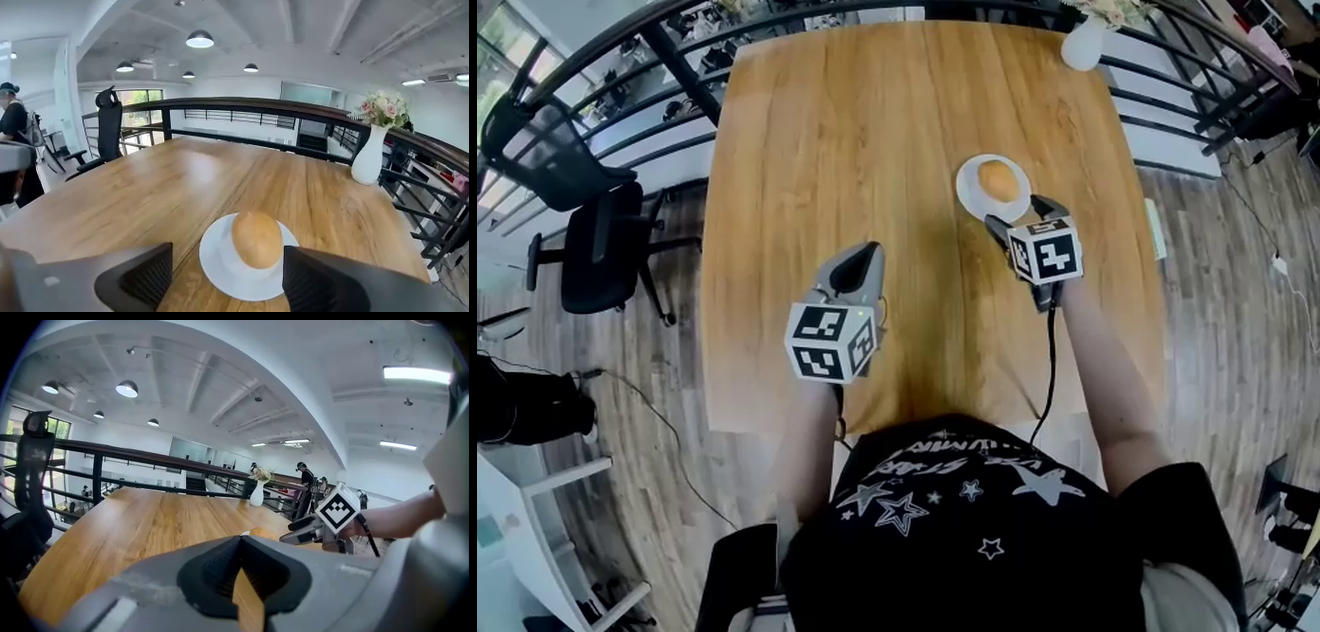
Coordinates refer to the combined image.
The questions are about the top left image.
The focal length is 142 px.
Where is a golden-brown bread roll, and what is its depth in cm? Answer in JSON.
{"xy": [257, 237], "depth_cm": 16.8}
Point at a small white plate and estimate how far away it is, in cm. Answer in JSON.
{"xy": [223, 274], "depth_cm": 17.0}
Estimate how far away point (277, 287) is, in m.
0.153
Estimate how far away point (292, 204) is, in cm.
31.2
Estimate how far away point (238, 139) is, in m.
0.834
